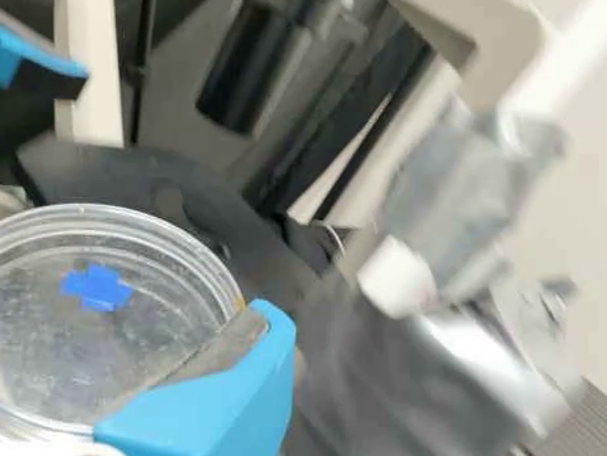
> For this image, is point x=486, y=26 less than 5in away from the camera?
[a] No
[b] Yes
a
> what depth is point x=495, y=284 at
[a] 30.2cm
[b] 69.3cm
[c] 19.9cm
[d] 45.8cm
a
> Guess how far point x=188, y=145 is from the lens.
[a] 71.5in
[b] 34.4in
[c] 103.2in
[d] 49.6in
d
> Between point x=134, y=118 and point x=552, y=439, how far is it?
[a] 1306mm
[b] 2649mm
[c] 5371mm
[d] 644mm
d
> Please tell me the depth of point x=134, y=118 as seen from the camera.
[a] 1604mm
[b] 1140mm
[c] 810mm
c
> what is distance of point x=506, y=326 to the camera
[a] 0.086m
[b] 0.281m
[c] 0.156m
b
